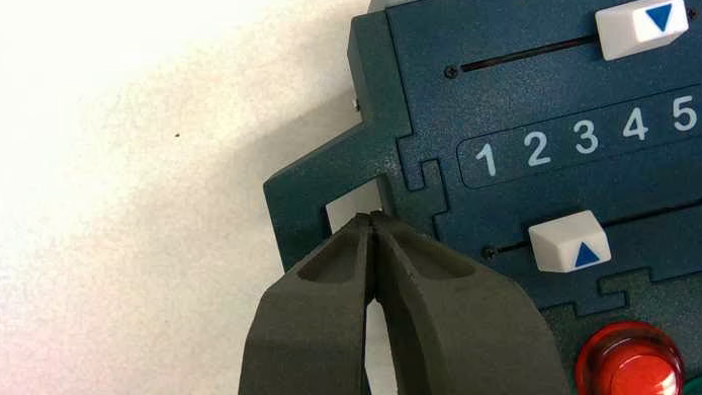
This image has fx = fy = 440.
Reading the photo left to right like a line of English text, do you come to the top switch located at (641, 24) after or before the photo's centre? Answer in JSON.
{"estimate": "after"}
Cropping slivers off the image's upper edge, which object is lost sooner, the bottom switch located at (567, 238) or the top switch located at (641, 24)? Answer in JSON.
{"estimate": "the top switch"}
Which image half, left or right, should the arm drop a lid in so it shares a side with the top switch located at (641, 24)? Answer in JSON.
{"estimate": "right"}
